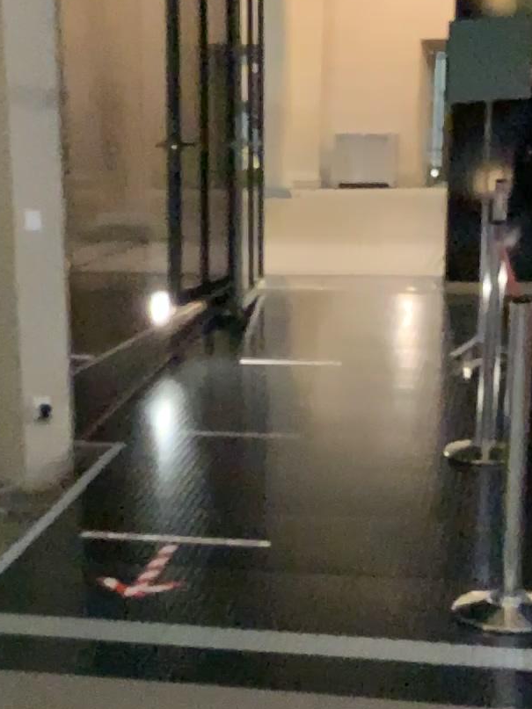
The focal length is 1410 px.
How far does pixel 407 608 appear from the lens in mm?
4684

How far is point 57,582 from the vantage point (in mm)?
4785

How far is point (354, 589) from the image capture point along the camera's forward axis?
4.83 metres

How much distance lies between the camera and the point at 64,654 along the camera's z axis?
4192 millimetres

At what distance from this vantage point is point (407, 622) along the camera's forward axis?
4528 mm

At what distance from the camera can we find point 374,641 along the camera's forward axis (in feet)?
13.9
